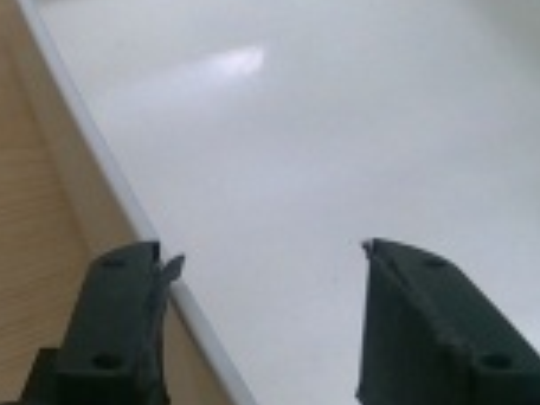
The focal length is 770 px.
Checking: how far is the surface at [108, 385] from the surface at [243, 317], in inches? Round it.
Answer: It comes to 6 in.
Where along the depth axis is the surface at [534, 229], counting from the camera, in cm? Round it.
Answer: The camera is 25 cm from the surface at [534, 229].
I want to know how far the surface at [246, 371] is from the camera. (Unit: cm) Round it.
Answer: Roughly 20 cm from the viewpoint.
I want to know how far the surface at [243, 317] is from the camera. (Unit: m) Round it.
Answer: Somewhere near 0.21 m.
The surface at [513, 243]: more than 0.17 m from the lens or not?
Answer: Yes.
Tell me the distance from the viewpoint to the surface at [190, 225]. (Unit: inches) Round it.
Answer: Close to 9 in.
